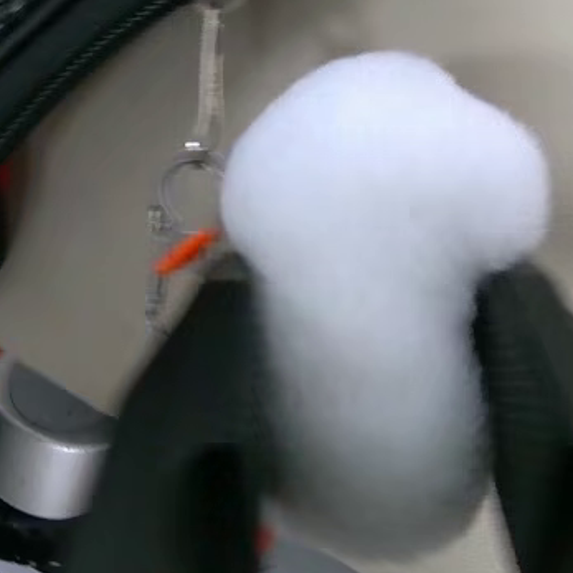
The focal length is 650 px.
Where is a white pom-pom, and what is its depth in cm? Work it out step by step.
Location: (382, 189)
Endpoints: (306, 537), (419, 58)
Size in the image = sqrt((419 - 306)^2 + (537 - 58)^2) = 492 px
Actual size: about 6.0 cm
Depth = focal length * actual size / size in the image = 650 * 6.0 / 492 = 7.9 cm
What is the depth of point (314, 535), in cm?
7.6
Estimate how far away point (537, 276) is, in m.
0.075
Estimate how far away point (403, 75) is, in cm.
8.0
